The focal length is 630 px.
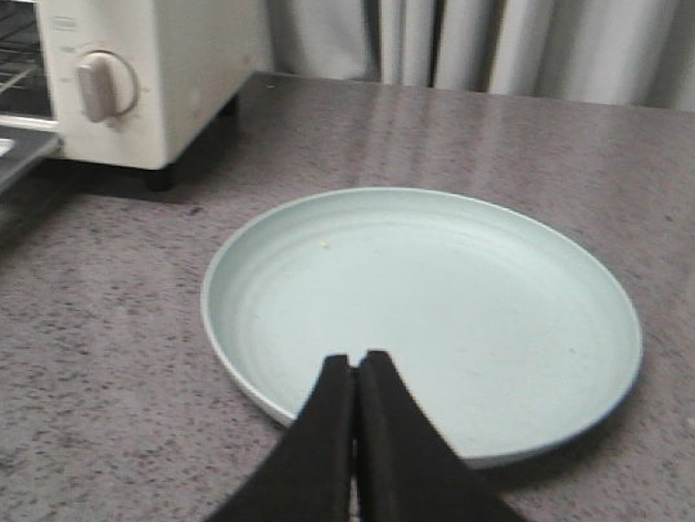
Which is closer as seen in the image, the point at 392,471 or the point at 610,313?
the point at 392,471

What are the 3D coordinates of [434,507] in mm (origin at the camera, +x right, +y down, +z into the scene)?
(9, 26, 69)

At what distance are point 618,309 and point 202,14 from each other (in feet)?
0.991

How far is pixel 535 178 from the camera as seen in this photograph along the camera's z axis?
0.470m

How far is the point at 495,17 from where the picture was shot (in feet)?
2.035

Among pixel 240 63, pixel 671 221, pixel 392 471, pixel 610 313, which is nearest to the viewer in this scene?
pixel 392 471

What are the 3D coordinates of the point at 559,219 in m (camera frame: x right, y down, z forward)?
(0.142, -0.028, 0.418)

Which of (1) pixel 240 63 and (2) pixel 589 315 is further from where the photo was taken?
(1) pixel 240 63

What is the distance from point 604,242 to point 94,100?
12.34 inches

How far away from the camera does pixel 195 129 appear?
0.414 metres

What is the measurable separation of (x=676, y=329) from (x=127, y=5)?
0.332 metres

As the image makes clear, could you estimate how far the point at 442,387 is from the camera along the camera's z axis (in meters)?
0.275

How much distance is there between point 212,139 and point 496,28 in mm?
322

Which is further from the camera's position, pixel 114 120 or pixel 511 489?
pixel 114 120

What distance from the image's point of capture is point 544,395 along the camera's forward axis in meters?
0.274

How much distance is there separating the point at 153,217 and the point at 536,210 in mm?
251

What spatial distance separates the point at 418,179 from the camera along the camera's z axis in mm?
456

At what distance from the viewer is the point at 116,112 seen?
35.9 cm

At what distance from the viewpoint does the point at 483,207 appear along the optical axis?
1.214 ft

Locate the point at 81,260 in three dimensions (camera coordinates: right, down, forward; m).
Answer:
(-0.143, -0.001, 0.345)

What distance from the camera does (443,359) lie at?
0.952ft

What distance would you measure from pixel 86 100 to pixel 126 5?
0.055 meters

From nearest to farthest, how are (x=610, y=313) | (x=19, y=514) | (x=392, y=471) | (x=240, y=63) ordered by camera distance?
(x=392, y=471) → (x=19, y=514) → (x=610, y=313) → (x=240, y=63)
